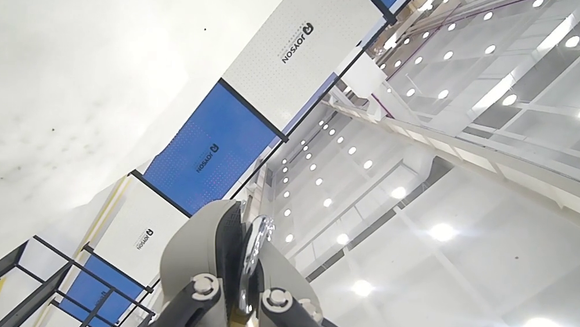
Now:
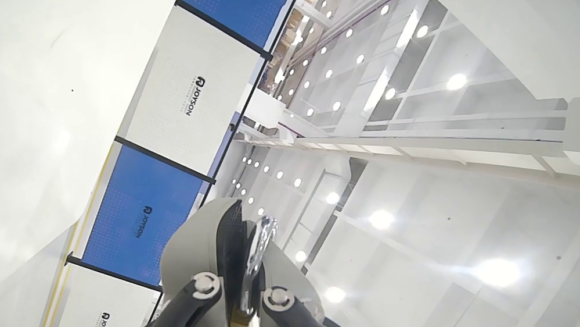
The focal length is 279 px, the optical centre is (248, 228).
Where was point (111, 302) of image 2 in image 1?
[157, 222]
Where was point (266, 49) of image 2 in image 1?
[392, 10]
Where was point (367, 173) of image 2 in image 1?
[448, 178]
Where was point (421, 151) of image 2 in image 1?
[518, 176]
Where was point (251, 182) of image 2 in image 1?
[320, 149]
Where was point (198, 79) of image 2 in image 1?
[307, 25]
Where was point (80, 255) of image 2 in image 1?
[143, 171]
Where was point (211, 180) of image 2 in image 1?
[284, 138]
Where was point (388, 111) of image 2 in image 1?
[499, 118]
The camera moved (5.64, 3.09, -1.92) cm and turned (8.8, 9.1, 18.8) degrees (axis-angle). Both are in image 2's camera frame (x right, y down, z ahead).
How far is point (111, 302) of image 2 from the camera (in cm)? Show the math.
Match in image 1: (157, 222)
Lens distortion: small
Corrected for the turn = (157, 222) rotated by (-8.8, -9.1, -18.8) degrees = (114, 305)
Shift in x = 114 - 111 = 3 px, too small to triangulate
Depth by eye ≈ 352.4 cm
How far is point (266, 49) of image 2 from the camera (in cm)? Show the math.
Match in image 1: (392, 10)
Lens distortion: too large to triangulate
Depth by eye ≈ 278.3 cm
